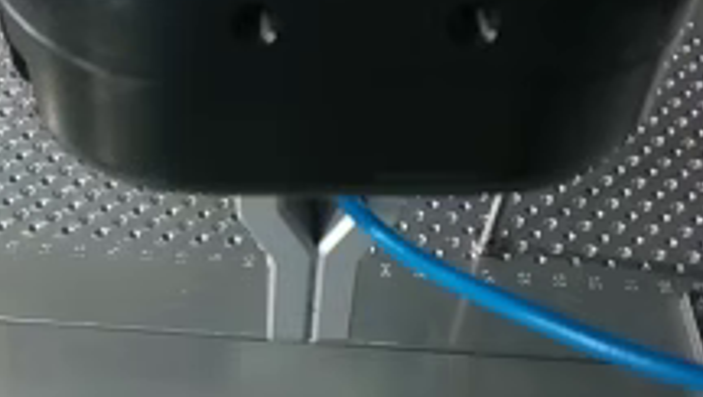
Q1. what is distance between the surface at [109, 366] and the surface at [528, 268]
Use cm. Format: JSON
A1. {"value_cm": 24.9}

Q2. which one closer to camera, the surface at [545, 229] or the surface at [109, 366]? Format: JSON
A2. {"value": "surface at [109, 366]"}

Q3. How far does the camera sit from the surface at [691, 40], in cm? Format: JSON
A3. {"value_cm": 76.4}

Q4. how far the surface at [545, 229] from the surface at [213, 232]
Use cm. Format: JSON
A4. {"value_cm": 20.0}

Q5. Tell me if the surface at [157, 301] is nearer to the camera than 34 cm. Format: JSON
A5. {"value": false}

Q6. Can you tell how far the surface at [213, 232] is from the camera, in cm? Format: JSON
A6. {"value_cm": 58.5}

